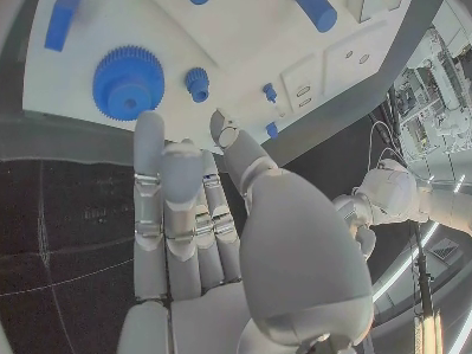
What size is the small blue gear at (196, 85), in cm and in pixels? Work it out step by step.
Real size ≈ 2.7 cm
Opposite edges: (196, 68), (196, 102)
Size in pixels = 102 − 68 = 34 px
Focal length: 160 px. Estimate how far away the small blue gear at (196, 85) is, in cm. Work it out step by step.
Distance = focal length × real size / size in pixels = 160 × 2.7 / 34 = 12.7 cm
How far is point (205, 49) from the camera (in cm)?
10.7
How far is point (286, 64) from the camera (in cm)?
17.7
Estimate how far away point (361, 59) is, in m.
0.20
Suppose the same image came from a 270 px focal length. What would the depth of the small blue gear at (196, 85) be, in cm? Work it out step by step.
Distance = focal length × real size / size in pixels = 270 × 2.7 / 34 = 21.4 cm
